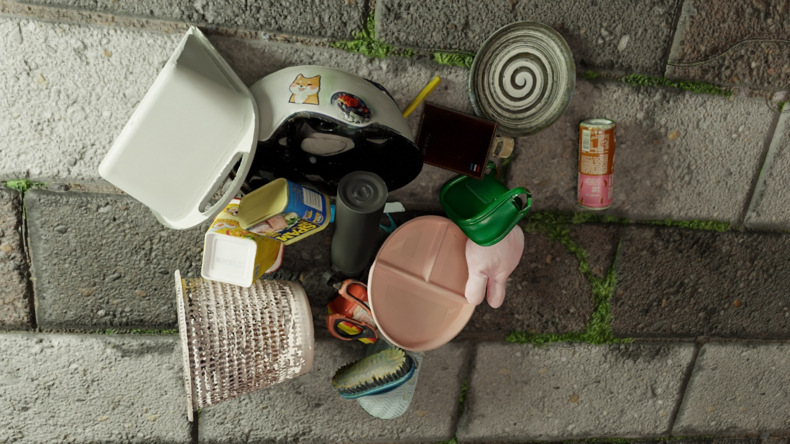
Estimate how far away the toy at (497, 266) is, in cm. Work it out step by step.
Edges: (517, 225), (469, 303)
Actual size parallel to the image plane ≈ 15.7 cm
Apparent size = √((517 − 469)² + (303 − 225)²) = 92 px
Focal length ≈ 570 px
Distance = focal length × actual size / apparent size = 570 × 15.7 / 92 = 97.3 cm
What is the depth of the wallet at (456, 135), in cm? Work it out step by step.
Edges: (418, 130), (490, 151)
Actual size parallel to the image plane ≈ 11.9 cm
Apparent size = √((490 − 418)² + (151 − 130)²) = 75 px
Distance = focal length × actual size / apparent size = 570 × 11.9 / 75 = 90.4 cm
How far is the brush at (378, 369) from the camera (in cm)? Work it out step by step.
Edges: (337, 389), (413, 359)
Actual size parallel to the image plane ≈ 13.7 cm
Apparent size = √((413 − 337)² + (389 − 359)²) = 82 px
Distance = focal length × actual size / apparent size = 570 × 13.7 / 82 = 95.2 cm
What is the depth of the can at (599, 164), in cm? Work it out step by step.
Edges: (597, 118), (595, 210)
Actual size parallel to the image plane ≈ 15.6 cm
Apparent size = √((597 − 595)² + (210 − 118)²) = 92 px
Distance = focal length × actual size / apparent size = 570 × 15.6 / 92 = 96.7 cm
